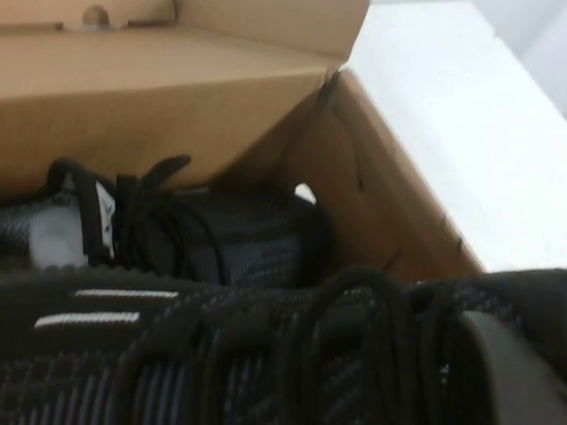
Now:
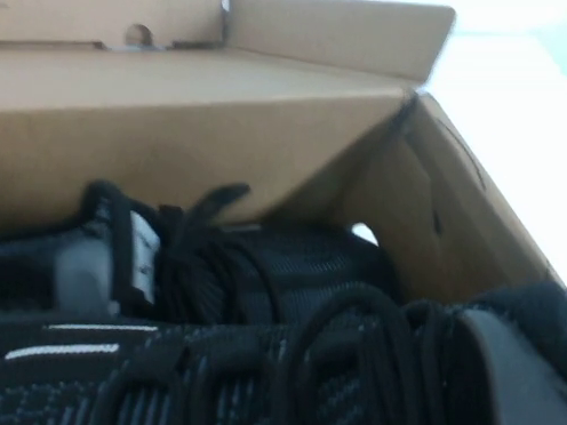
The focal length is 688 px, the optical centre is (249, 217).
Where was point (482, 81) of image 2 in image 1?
[419, 47]
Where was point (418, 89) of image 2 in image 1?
[341, 67]
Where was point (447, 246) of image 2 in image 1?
[367, 201]
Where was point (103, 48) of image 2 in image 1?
[64, 30]
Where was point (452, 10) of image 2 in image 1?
out of view
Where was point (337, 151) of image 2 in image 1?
[274, 121]
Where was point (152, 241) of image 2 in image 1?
[110, 205]
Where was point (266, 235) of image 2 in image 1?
[213, 197]
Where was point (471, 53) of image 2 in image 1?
[409, 19]
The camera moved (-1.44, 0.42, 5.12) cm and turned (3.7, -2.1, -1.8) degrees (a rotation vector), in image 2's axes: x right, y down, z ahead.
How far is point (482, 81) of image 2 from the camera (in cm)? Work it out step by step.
Same point in image 1: (419, 47)
Lens distortion: small
Without the rotation = (419, 47) rotated by (-3.7, 2.1, 1.8) degrees = (448, 98)
Disparity in x = 448 - 482 = -34 px
Pixels from centre = 448 - 249 = 199 px
Depth = (focal length * move right - pixels from centre * move ahead) / disparity = (688 * (-1.44) - 199 * 5.12) / (-34) = (-990.72 - 1018.88) / (-34) = -2009.6 / (-34) = 59.1 cm
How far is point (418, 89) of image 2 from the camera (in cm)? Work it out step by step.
Same point in image 1: (341, 67)
Lens distortion: small
Without the rotation = (341, 67) rotated by (-3.7, 2.1, 1.8) degrees = (370, 116)
Disparity in x = 370 - 418 = -48 px
Pixels from centre = 370 - 249 = 121 px
Depth = (focal length * move right - pixels from centre * move ahead) / disparity = (688 * (-1.44) - 121 * 5.12) / (-48) = (-990.72 - 619.52) / (-48) = -1610.24 / (-48) = 33.5 cm
